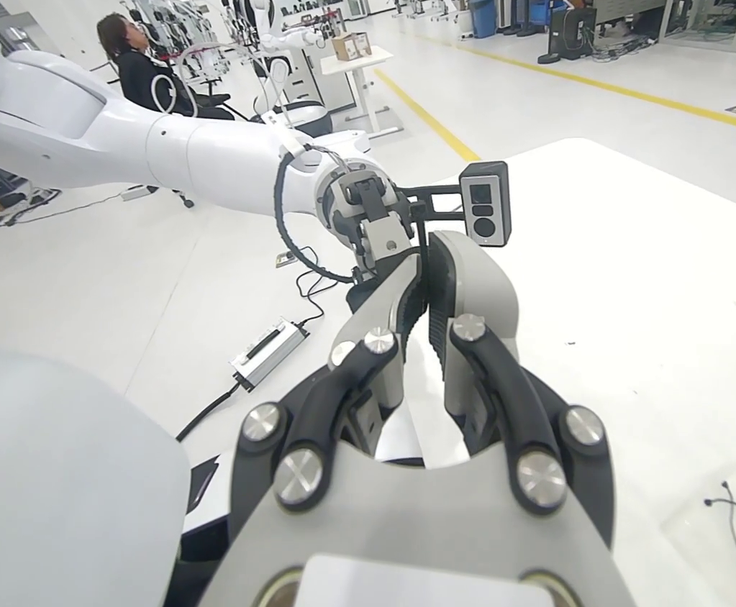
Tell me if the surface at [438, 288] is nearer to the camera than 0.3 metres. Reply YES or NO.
YES

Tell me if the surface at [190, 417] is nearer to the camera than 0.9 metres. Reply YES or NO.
NO

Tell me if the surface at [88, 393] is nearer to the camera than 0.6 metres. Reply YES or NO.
YES

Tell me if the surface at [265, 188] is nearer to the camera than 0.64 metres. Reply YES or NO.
YES

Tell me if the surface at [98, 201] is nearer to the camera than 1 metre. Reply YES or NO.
NO

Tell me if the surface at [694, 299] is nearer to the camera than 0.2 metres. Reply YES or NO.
NO

